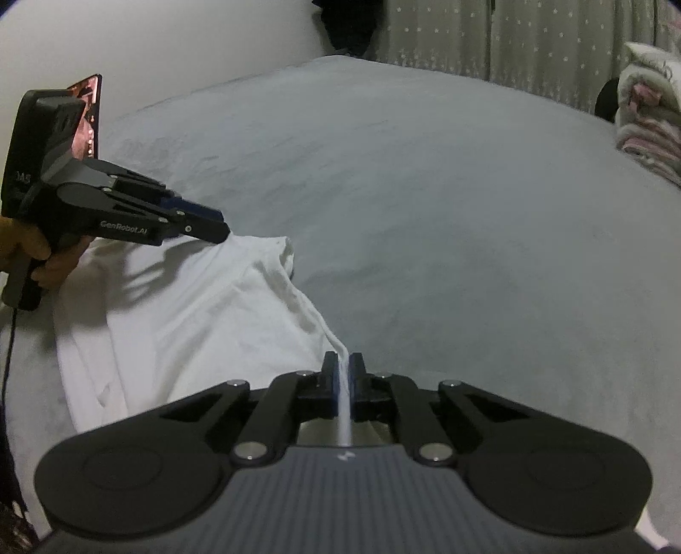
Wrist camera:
what's the real distance the surface at column 218, row 537 to the grey bed at pixel column 425, row 213 About 25.4 cm
What's the 3D distance the surface at column 187, row 118 to the surface at column 84, row 291? About 58.9 cm
Give me the depth of the grey bed at pixel column 425, row 213. About 25.2 cm
Estimate the depth separation of the surface at column 604, row 301 relative to the surface at column 218, row 537. About 14.1 cm
Please report the distance between the lens and the surface at column 84, row 291. About 18.6 cm
What's the as-the-crow-flies distance from the surface at column 604, row 301 to the surface at column 579, row 165? About 33.4 cm
Which is closer to where the photo was taken from, the surface at column 579, row 165 or the surface at column 470, row 371? The surface at column 470, row 371
